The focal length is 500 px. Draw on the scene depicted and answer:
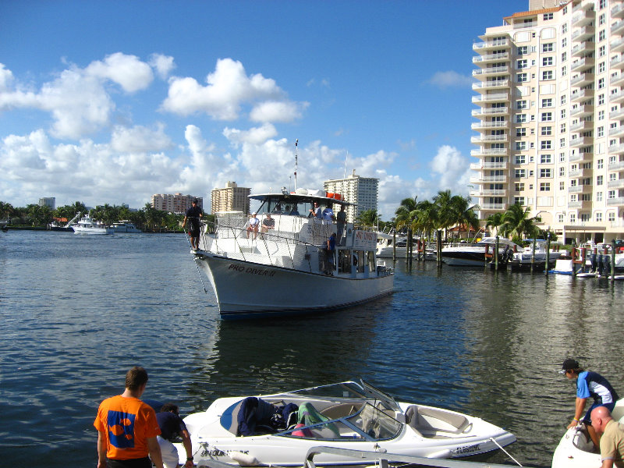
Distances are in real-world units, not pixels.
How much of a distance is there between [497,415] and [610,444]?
5486 millimetres

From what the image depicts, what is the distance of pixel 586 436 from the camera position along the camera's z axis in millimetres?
7746

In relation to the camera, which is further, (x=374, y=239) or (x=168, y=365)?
(x=374, y=239)

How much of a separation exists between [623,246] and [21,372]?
57.3m

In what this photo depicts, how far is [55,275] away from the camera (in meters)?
38.0

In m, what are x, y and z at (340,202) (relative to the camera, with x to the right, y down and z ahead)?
(1.41, -1.56, 24.67)

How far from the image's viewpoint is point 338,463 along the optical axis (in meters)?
7.89

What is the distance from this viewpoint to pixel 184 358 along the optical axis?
1547 centimetres

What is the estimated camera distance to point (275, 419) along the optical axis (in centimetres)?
870

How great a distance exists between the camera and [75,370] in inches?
547

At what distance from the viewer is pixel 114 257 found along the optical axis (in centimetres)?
6119

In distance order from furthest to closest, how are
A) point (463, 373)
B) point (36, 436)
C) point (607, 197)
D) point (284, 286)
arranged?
point (607, 197) > point (284, 286) > point (463, 373) > point (36, 436)

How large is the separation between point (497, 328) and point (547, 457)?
12718mm

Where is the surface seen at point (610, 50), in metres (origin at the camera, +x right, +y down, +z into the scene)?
(40.71, -25.07, 68.12)

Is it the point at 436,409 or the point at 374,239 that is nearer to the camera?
the point at 436,409

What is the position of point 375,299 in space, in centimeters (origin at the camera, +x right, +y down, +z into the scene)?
(369, 379, 2902)

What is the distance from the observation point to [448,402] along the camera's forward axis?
1217 cm

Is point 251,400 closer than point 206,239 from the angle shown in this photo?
Yes

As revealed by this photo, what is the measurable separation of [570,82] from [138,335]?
262ft

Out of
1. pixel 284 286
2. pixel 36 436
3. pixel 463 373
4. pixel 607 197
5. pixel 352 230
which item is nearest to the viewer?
pixel 36 436

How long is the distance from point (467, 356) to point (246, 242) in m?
10.0

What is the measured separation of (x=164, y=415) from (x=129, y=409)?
5.87 feet

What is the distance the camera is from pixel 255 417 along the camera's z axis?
857 cm
